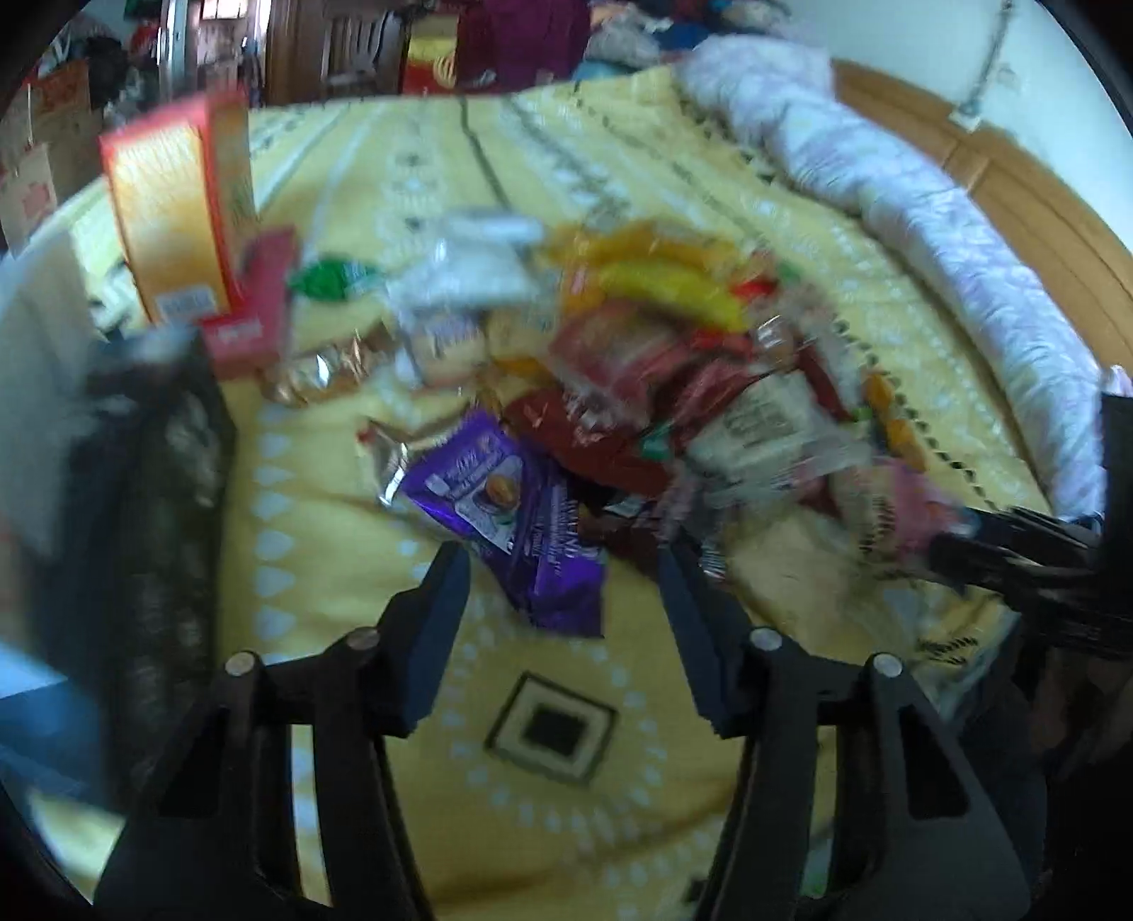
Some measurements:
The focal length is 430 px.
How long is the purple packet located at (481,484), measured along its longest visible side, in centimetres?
close to 9.2 cm
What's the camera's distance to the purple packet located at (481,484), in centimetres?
I'd say 17.8 cm.
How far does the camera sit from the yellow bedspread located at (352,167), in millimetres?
The camera is 404 mm from the yellow bedspread located at (352,167).
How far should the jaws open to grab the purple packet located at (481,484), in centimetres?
It measures about 4.4 cm.
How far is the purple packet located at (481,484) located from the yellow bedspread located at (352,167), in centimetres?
The distance is about 48.0 cm.
